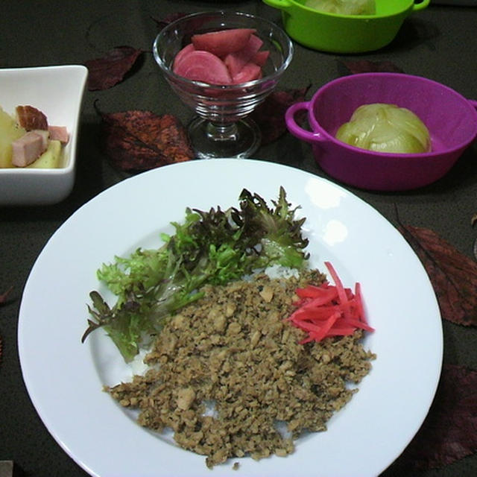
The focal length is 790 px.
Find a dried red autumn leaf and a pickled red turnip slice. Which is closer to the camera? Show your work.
Dried red autumn leaf: pixel (446, 422), depth ~ 42.4 cm
Pickled red turnip slice: pixel (223, 41), depth ~ 52.2 cm
Comparison: 42.4 < 52.2
Answer: dried red autumn leaf
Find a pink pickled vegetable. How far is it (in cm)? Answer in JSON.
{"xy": [222, 57], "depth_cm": 52.9}
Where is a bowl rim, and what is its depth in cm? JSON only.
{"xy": [225, 86], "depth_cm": 49.7}
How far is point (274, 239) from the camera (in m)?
0.469
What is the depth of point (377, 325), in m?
0.435
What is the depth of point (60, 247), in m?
0.452
